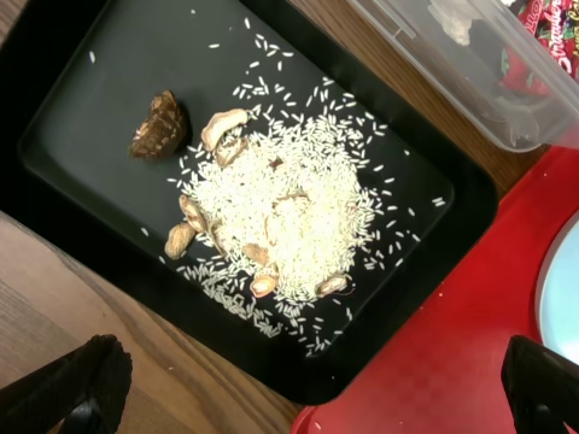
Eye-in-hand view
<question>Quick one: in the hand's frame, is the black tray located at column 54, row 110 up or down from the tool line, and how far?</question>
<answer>Up 0.026 meters</answer>
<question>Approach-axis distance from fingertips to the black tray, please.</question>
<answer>0.178 meters</answer>
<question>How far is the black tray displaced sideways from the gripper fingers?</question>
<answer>Left 0.164 meters</answer>
